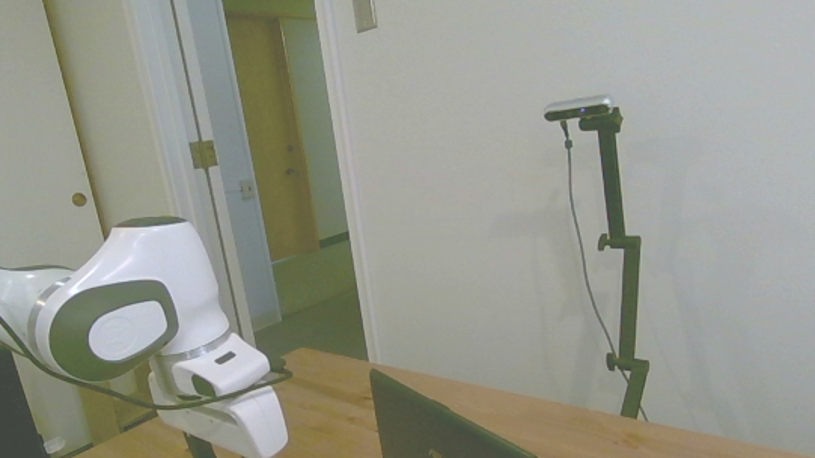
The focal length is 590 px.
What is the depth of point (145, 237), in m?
0.555
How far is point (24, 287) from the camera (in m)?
0.564
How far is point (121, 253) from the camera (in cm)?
54.5
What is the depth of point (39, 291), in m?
0.541
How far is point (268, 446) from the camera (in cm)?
59.8
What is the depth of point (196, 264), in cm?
58.7
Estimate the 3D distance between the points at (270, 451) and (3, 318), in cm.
28.1
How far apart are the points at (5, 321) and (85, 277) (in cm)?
10.6
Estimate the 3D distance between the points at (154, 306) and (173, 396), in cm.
17.8
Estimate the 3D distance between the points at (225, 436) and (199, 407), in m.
0.046
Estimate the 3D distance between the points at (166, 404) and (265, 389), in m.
0.163
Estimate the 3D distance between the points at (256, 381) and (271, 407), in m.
0.030
